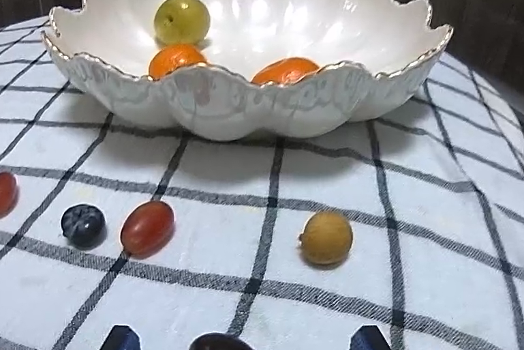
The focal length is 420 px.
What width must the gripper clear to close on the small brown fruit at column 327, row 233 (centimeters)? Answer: approx. 2.2 cm
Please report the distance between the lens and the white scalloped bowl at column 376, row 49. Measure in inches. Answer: approx. 12.2 in
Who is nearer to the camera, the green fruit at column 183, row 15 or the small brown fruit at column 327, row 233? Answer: the small brown fruit
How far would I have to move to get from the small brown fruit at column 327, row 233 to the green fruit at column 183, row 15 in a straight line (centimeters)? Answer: approx. 23.9 cm
